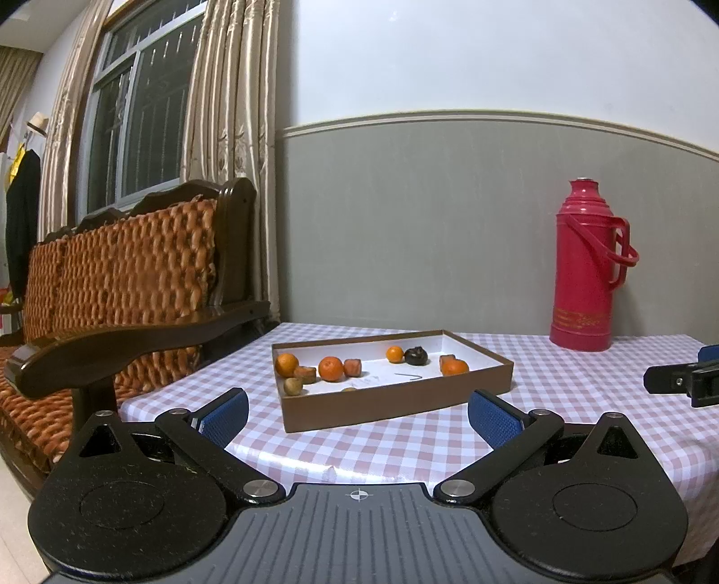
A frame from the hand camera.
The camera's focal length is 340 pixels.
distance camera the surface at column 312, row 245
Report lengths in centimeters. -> Depth: 89.4 centimeters.
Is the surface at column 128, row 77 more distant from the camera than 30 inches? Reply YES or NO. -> YES
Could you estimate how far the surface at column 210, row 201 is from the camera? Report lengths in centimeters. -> Estimated at 77.8 centimeters.
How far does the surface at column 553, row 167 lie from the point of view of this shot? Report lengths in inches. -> Close to 26.6 inches.
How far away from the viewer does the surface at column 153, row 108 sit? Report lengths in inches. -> Maybe 47.1 inches.
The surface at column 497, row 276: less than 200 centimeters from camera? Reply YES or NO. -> YES
